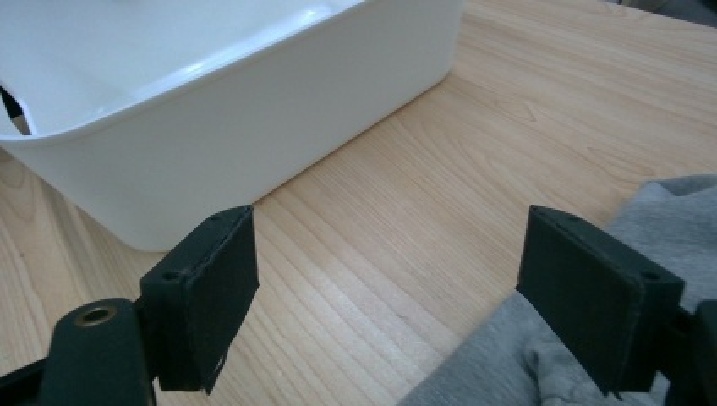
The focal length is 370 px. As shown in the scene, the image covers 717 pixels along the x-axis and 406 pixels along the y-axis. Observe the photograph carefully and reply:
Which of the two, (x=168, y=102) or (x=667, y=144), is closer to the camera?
(x=168, y=102)

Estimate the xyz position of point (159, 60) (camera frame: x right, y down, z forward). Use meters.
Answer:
(-0.168, -0.121, 0.309)

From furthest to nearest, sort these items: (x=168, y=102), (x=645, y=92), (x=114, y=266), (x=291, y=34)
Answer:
(x=645, y=92) → (x=114, y=266) → (x=291, y=34) → (x=168, y=102)

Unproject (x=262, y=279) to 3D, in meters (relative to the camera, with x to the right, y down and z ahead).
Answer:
(-0.050, 0.041, 0.193)

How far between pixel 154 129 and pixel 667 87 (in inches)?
12.62

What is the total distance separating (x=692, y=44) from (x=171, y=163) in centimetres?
37.6

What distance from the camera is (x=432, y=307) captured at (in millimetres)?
175

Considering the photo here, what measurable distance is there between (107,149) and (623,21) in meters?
0.390

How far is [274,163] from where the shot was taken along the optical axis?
0.694 ft

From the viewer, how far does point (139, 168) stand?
0.159 m

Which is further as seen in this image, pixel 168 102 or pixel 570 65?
pixel 570 65

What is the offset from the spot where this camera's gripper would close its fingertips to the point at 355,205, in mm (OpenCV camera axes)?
(-10, -5, 105)

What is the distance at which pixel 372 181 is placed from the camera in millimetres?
227

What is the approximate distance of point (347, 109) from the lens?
0.226 meters

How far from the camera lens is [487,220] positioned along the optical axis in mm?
201

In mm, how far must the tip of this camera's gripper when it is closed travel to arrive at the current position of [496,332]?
79

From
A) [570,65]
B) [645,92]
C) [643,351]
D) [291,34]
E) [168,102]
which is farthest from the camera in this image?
[570,65]

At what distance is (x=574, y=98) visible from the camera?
256mm

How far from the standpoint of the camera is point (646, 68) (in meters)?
0.270

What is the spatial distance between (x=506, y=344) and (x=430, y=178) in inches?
4.15

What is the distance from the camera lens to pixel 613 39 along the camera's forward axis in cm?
29.6

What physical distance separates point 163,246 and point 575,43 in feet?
1.112

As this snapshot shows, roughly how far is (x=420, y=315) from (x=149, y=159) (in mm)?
141

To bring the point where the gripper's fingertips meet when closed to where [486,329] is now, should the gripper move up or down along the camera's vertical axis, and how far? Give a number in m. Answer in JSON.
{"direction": "down", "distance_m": 0.047}

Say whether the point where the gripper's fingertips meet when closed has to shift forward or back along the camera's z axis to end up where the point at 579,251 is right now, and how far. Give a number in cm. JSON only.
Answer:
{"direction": "back", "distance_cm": 3.6}

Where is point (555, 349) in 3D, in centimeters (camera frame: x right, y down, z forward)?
(7.5, 5.5, 13.8)

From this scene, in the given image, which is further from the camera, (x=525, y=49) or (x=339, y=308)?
(x=525, y=49)
